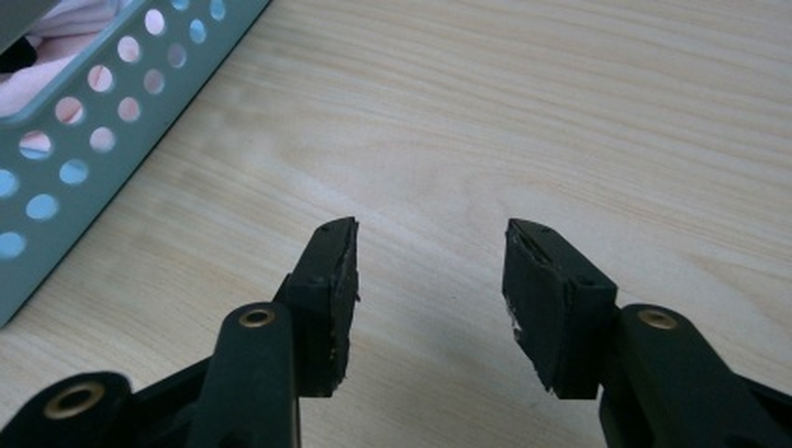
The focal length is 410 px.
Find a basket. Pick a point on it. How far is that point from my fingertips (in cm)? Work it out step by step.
Where the fingertips would meet: pixel (427, 247), depth ≈ 11.2 cm
Basket: pixel (70, 157), depth ≈ 13.8 cm
Ahead = object depth - fingertip depth = 13.8 - 11.2 = 2.6 cm
Right of the fingertips ≈ -12.0 cm
Down from the fingertips ≈ -2.9 cm
Distance = √(ahead² + right² + down²) = √(2.6² + (-12.0)² + (-2.9)²) = 12.6 cm
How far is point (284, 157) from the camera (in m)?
0.17
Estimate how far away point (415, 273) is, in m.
0.14
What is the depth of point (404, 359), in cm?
13.1
